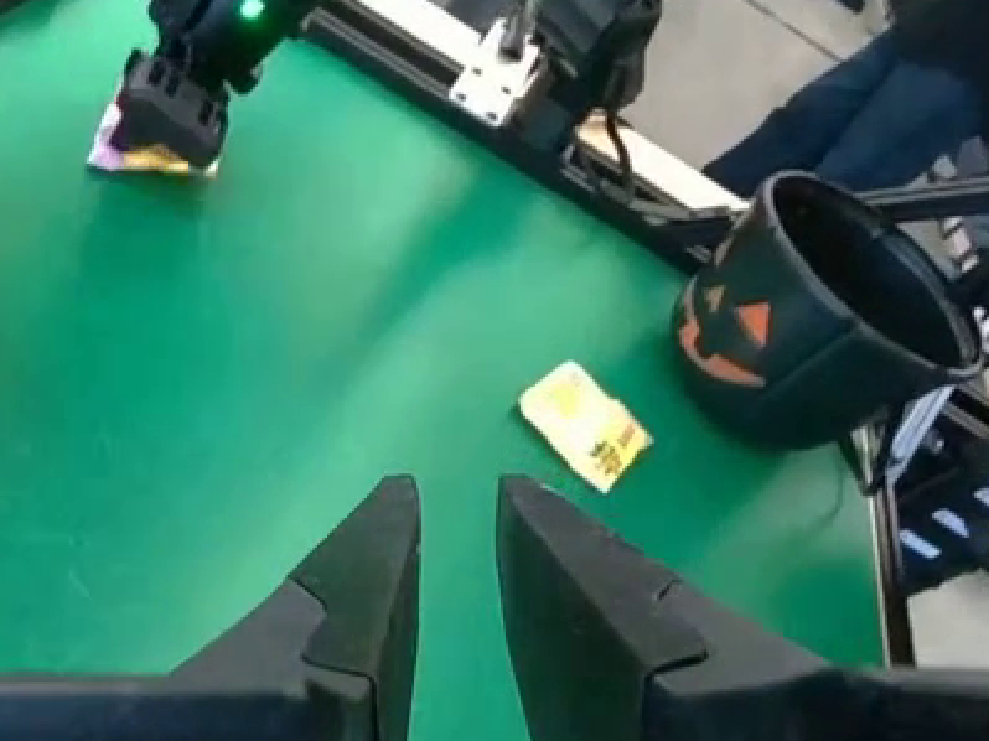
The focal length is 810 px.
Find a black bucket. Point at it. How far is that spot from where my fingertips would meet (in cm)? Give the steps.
Where the fingertips would meet: at (466, 516), depth ≈ 11.0 cm
Black bucket: at (824, 330), depth ≈ 48.2 cm
Forward = object depth − fingertip depth = 48.2 − 11.0 = 37.2 cm
Right of the fingertips ≈ 25.1 cm
Down from the fingertips ≈ -4.6 cm
Total distance = √(forward² + right² + down²) = √(37.2² + 25.1² + (-4.6)²) = 45.1 cm
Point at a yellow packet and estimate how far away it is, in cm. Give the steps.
Pixel: (581, 420)
Edges: (540, 379), (628, 467)
Apparent span = √((628 − 540)² + (467 − 379)²) = 124 px
Real span ≈ 7.9 cm
Depth = focal length × real span ÷ apparent span = 810 × 7.9 ÷ 124 = 51.6 cm
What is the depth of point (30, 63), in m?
0.52
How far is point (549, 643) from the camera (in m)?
0.08
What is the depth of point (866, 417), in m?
0.53
